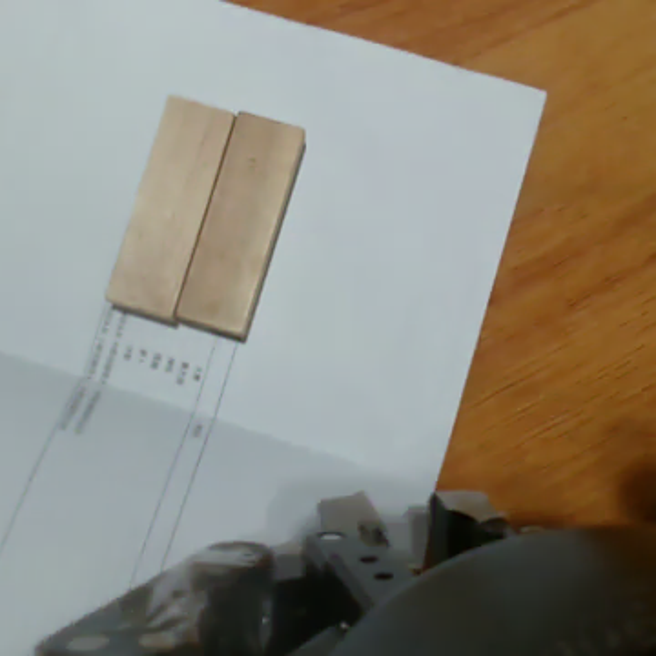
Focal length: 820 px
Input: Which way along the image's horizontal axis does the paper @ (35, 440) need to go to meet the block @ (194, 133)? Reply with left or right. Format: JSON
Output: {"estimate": "right"}
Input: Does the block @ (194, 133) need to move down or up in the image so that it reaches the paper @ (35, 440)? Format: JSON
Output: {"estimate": "down"}
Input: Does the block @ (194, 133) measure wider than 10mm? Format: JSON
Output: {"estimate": true}
